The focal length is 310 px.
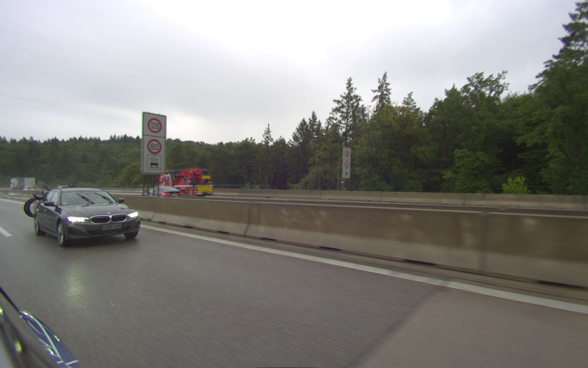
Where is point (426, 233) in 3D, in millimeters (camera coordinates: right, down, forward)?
(2588, 931, 5778)

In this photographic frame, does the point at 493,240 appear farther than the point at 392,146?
No

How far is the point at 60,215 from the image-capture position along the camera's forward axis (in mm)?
9360

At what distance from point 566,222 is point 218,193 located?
95.5ft

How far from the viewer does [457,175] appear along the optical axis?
53415 mm

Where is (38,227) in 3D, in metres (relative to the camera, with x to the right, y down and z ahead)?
(-7.62, 1.32, 9.28)

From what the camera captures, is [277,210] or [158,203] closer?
[277,210]

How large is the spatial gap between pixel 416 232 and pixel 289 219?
3.26 m

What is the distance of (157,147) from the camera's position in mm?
15245

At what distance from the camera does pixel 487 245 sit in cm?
512

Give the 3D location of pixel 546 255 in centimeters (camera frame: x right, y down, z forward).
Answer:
(388, 106, 460)

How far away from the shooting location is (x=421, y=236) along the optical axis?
5894mm

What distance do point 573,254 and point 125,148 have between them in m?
15.8

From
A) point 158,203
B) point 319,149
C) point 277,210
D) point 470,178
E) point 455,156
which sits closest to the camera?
point 277,210

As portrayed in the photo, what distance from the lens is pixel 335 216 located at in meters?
7.11

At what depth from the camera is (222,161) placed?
235ft

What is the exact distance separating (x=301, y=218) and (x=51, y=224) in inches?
300

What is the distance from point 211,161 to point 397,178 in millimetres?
43545

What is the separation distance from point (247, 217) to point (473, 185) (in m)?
47.9

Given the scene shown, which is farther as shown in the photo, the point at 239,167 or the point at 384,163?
the point at 239,167

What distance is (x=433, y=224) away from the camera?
5698 millimetres

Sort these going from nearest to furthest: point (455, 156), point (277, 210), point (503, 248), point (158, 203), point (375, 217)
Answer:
1. point (503, 248)
2. point (375, 217)
3. point (277, 210)
4. point (158, 203)
5. point (455, 156)

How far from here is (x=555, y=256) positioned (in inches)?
179
